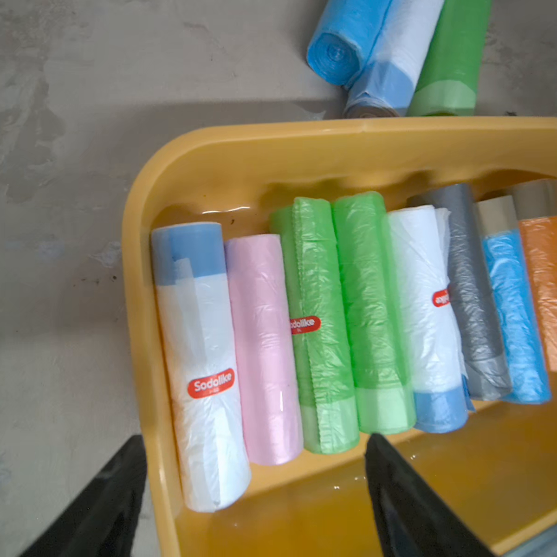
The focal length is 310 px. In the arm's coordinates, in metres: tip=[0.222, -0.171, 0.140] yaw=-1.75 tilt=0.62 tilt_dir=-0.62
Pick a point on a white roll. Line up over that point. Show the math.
White roll: pixel (204, 366)
Spot straight below the gripper: (216, 381)
Error right in the image ~ -0.007 m
Error up in the image ~ 0.008 m
Image right, in the arm's axes = (cos(yaw), sin(yaw)) = (cos(-1.75), sin(-1.75)) = (-0.178, -0.984)
Image up, in the arm's axes = (-sin(yaw), cos(yaw)) = (0.984, -0.178)
Move = error right * image right + error up * image up = -0.007 * (-0.178, -0.984) + 0.008 * (0.984, -0.178) = (0.009, 0.005) m
Target = tip + move = (0.222, -0.171) + (0.009, 0.005) = (0.231, -0.166) m
Length of the move = sqrt(0.009**2 + 0.005**2) = 0.010 m
Lined up to begin with (within 0.02 m)? 0.010 < 0.02, so yes
